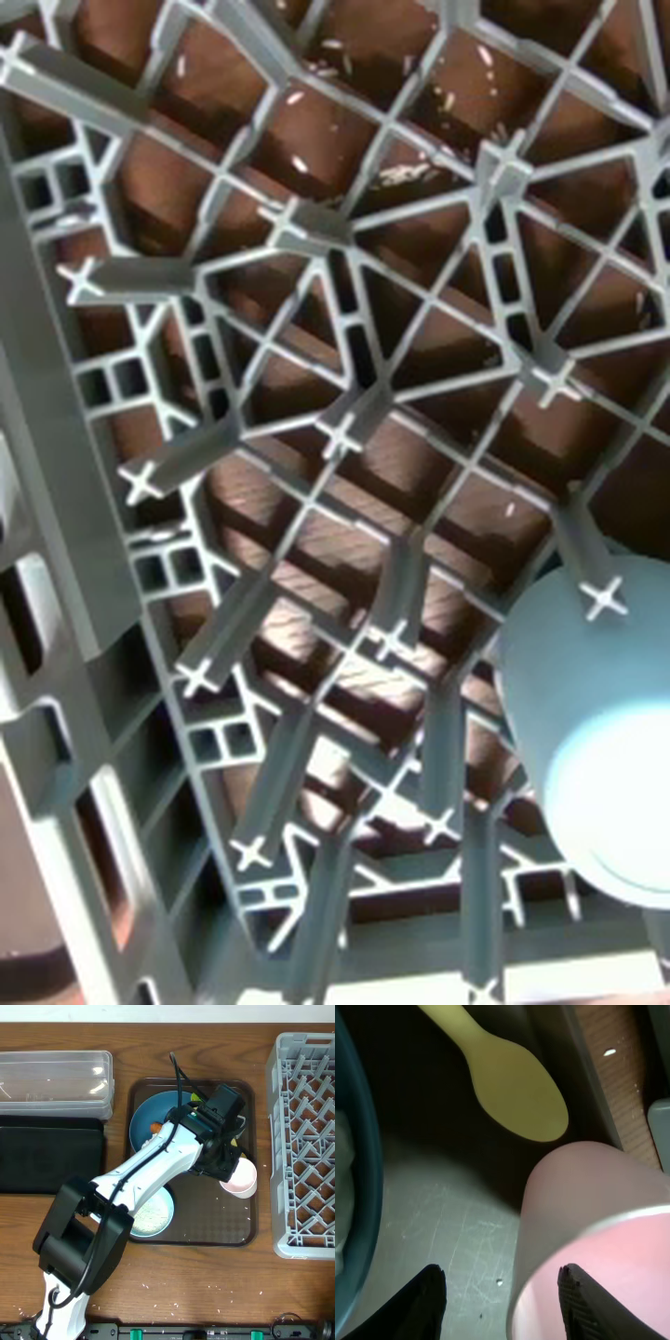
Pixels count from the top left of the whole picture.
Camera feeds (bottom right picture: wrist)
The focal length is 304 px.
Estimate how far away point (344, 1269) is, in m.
0.106
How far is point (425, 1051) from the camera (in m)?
0.131
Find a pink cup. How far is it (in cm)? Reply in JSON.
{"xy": [619, 1248], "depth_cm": 13.7}
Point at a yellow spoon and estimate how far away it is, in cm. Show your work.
Position in the image: (511, 1080)
Opposite edges: (473, 1081), (524, 1047)
Apparent size = sqrt((524 - 473)**2 + (1081 - 1047)**2) = 61 px
Actual size ~ 2.8 cm
Depth = focal length * actual size / apparent size = 304 * 2.8 / 61 = 14.0 cm
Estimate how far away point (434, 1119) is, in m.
0.138
